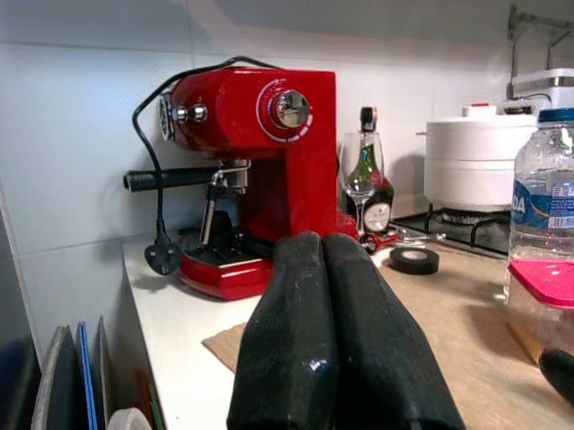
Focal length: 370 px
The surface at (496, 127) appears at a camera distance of 63.5 cm.
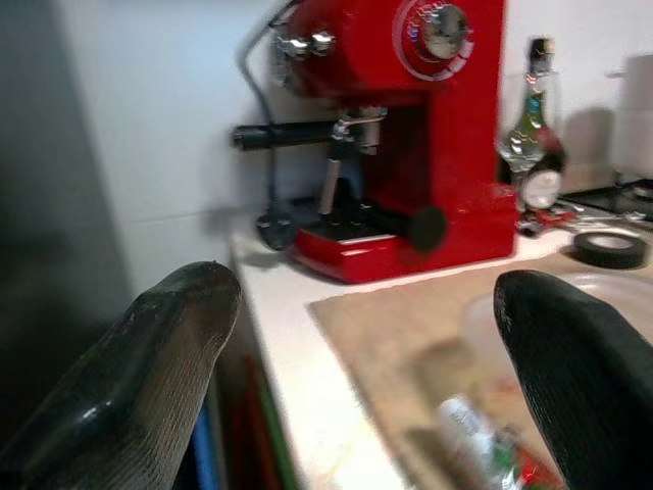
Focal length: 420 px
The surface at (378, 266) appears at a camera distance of 44.0 cm.
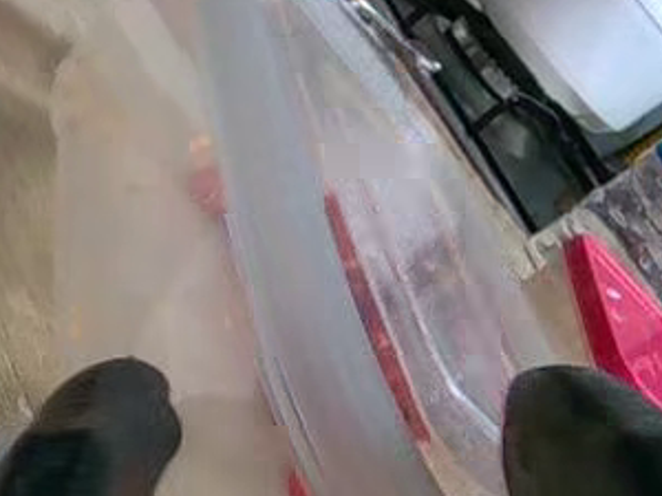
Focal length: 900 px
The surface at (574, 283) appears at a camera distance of 33.1 cm.
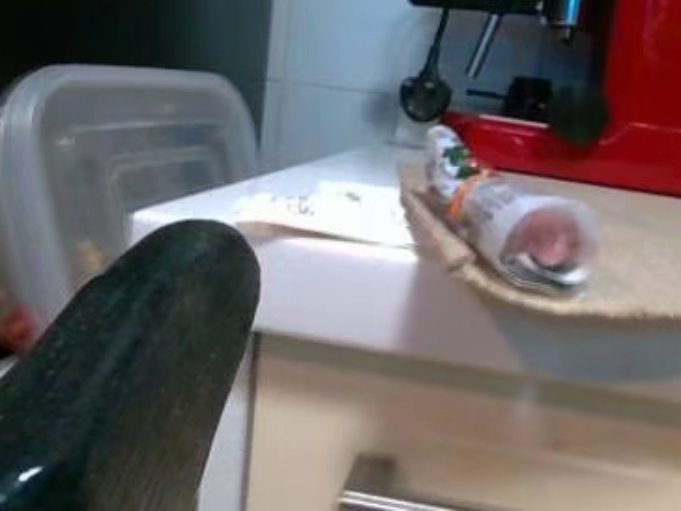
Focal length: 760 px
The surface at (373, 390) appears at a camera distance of 30.0 cm.
